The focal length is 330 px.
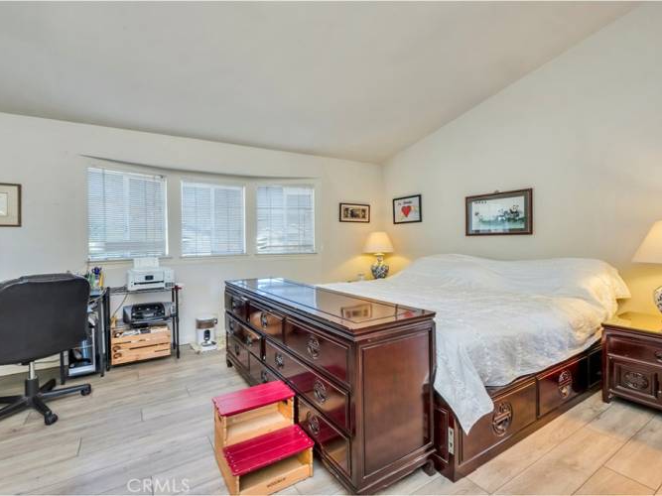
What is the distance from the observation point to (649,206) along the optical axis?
9.07 feet

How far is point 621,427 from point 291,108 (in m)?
3.58

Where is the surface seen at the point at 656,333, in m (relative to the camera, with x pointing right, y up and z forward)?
(2.10, -0.55, 2.23)

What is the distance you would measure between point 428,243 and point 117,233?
12.3 feet

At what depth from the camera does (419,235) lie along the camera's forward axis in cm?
455

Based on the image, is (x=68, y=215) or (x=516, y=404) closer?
(x=516, y=404)

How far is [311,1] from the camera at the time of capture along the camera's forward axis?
216 centimetres

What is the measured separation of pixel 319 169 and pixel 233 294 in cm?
243

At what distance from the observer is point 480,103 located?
3.79m

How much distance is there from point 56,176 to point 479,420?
12.8 feet

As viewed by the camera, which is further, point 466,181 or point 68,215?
point 466,181

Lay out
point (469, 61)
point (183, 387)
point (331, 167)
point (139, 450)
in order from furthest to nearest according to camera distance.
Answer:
point (331, 167) → point (469, 61) → point (183, 387) → point (139, 450)

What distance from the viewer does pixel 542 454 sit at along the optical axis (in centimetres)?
183

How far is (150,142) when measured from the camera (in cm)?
336

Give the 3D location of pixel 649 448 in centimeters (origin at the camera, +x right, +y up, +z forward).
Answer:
(177, -112, 192)

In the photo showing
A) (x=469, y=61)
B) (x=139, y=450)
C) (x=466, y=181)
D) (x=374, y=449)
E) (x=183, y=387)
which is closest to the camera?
(x=374, y=449)

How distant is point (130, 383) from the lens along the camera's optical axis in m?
2.64

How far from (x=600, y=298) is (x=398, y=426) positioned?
214cm

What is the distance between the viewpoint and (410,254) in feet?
15.4

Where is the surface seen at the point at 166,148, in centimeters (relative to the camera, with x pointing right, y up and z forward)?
(-181, 109, 346)

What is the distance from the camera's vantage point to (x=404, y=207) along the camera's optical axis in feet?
15.5

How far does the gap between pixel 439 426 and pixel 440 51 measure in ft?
9.40

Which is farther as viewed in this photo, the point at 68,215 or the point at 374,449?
the point at 68,215
